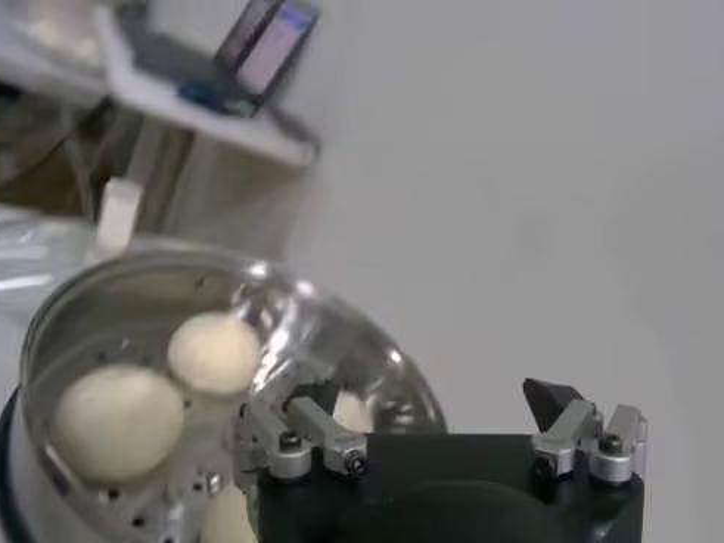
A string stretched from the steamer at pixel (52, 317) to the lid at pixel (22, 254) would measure 386 millimetres.
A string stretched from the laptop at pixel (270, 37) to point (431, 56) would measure 487 millimetres.
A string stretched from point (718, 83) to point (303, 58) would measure 890 millimetres.
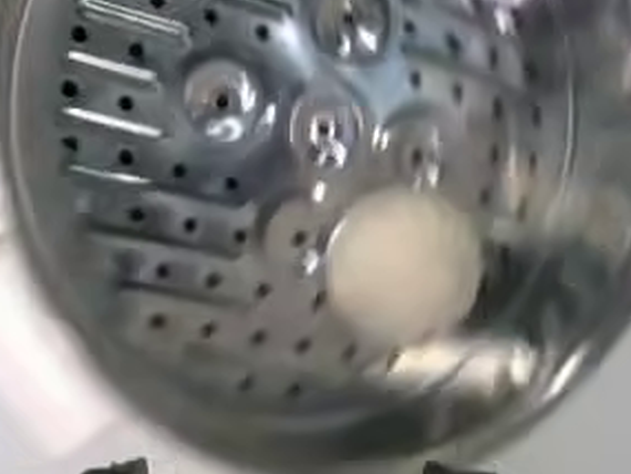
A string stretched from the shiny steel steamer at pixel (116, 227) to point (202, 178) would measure 46 millimetres.
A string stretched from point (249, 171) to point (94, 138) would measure 73 millimetres.
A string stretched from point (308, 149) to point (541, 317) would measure 135 millimetres.
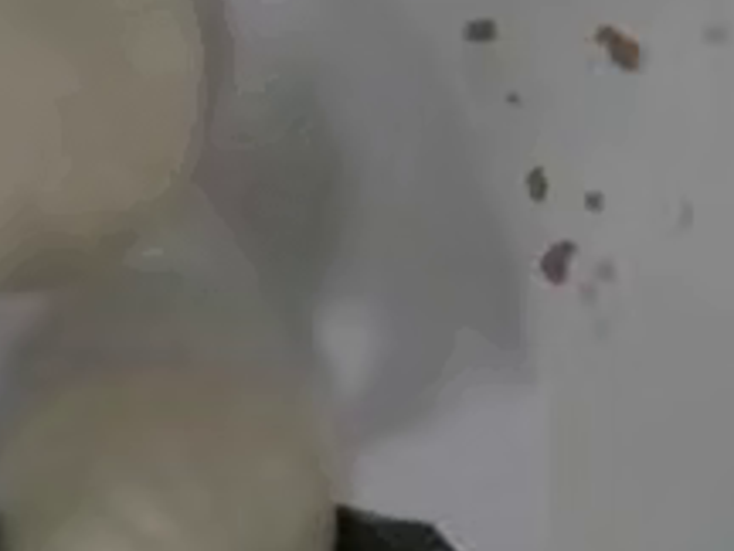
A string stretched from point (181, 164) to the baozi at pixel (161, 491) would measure 67 millimetres.
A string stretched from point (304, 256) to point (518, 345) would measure 55 millimetres.
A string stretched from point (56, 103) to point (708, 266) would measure 185 millimetres.
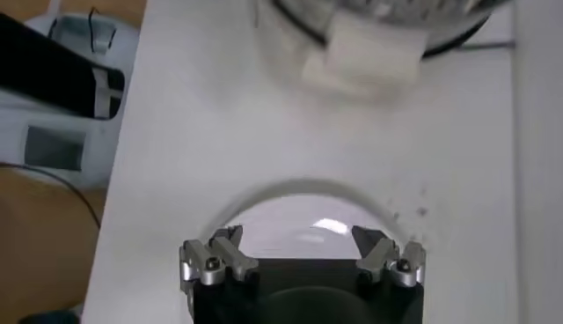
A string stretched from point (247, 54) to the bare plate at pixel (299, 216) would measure 253 millimetres.
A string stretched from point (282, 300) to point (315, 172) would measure 297 millimetres.
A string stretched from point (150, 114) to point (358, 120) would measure 304 millimetres.
